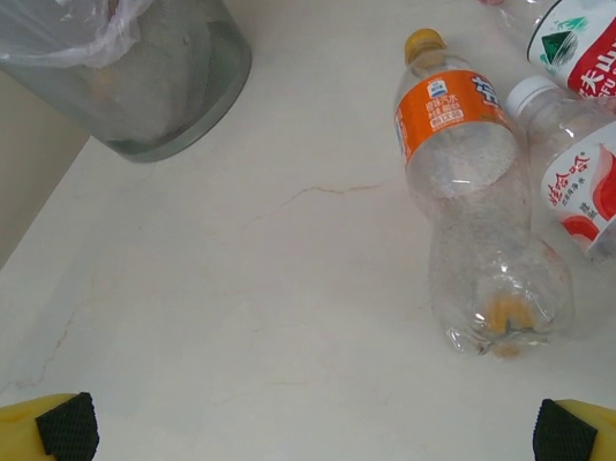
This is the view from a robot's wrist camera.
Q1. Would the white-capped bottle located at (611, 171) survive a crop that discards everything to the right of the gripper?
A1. No.

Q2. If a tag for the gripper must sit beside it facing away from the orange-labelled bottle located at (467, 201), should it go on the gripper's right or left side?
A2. Left.

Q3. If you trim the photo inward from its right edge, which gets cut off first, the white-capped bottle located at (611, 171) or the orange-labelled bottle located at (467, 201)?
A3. The white-capped bottle.

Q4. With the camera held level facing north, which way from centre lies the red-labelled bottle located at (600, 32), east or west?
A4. East.

